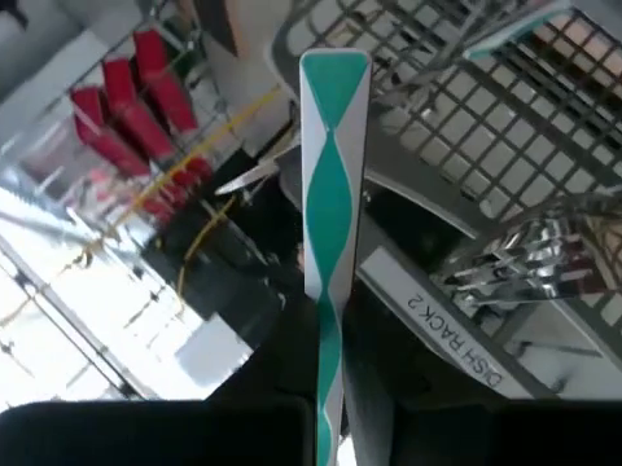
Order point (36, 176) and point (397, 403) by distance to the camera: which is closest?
point (397, 403)

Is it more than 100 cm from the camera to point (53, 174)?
yes

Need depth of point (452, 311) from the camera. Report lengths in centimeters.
about 17 cm

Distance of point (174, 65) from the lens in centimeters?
about 308 cm

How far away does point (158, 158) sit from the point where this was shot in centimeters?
about 381 cm

